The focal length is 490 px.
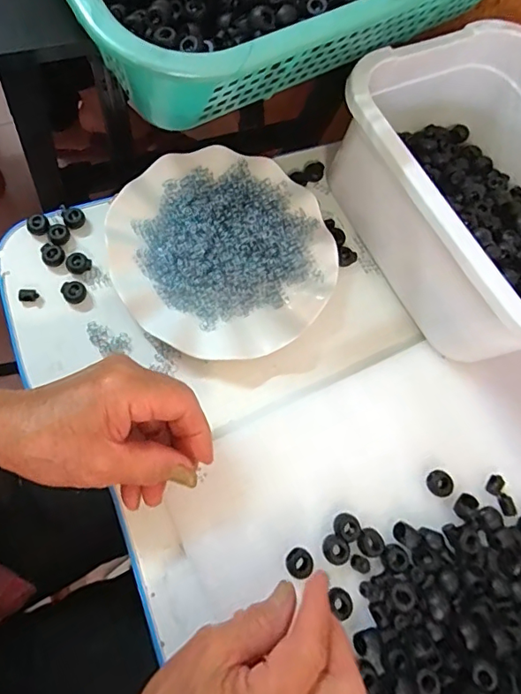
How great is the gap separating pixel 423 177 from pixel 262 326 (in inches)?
6.24

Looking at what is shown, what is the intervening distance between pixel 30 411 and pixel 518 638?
1.110 ft

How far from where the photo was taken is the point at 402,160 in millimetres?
327

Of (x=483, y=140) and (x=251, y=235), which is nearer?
(x=251, y=235)

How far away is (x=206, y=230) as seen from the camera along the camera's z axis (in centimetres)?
38.2

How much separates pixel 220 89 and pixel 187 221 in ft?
0.411

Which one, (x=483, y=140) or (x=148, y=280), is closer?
(x=148, y=280)

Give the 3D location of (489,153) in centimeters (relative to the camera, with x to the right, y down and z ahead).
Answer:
(21.3, -18.5, 46.8)

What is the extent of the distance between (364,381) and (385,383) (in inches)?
0.68

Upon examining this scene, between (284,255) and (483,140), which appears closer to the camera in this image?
(284,255)

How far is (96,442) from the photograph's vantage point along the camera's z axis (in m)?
0.277

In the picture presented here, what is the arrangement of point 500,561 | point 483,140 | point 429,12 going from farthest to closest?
point 483,140 → point 500,561 → point 429,12

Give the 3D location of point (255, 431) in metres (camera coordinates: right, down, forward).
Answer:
(-0.006, 0.059, 0.384)

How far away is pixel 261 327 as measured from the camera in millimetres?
395

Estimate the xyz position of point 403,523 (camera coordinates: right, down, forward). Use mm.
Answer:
(95, 117, 386)

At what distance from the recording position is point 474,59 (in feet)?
1.327

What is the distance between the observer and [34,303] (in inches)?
14.49

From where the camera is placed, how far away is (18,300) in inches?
14.30

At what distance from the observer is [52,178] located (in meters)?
0.541

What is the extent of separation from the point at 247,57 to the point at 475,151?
32.3 cm

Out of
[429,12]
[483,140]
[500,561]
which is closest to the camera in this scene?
[429,12]

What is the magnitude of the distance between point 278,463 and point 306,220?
0.198 meters

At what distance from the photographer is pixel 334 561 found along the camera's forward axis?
0.372 metres
